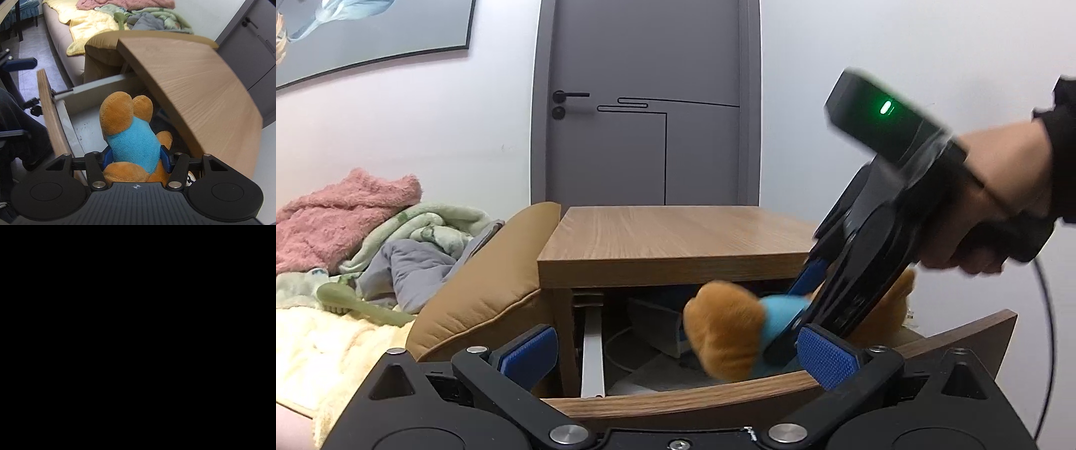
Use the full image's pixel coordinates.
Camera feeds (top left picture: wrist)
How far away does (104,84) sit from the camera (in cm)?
23.7

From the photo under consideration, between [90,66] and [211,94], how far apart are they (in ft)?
1.072

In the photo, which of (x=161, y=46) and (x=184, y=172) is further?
(x=161, y=46)

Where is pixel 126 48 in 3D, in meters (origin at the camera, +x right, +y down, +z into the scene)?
(-0.018, -0.119, 0.208)

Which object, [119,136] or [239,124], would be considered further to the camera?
[239,124]

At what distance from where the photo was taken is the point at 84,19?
553mm

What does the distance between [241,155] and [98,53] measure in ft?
1.260

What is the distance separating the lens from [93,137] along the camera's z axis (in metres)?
0.251

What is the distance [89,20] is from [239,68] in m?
1.267

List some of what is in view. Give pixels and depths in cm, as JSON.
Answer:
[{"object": "orange plush toy", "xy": [124, 121], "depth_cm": 12.3}, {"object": "wooden bedside table", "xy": [198, 83], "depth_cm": 22.6}]

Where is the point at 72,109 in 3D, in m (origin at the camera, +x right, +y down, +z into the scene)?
(-0.126, -0.013, 0.233)

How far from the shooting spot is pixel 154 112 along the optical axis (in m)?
0.336

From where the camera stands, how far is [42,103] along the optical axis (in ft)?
0.470

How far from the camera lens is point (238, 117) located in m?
0.238

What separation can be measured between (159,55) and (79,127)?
21.5cm

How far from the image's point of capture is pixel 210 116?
0.192 meters

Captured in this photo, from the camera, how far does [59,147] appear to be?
12.9cm

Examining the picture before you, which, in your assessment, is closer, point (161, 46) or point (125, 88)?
point (161, 46)
